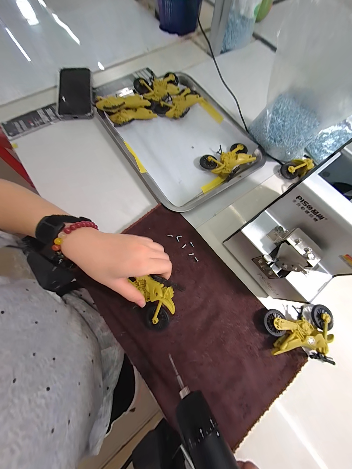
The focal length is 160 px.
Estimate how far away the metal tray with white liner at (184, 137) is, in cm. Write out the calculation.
Endpoints: (134, 71), (221, 192)
Actual size: about 34.2 cm
Size in pixels = sqrt((221 - 134)^2 + (192 - 71)^2) = 149 px
Distance = focal length * actual size / size in pixels = 160 * 34.2 / 149 = 36.7 cm
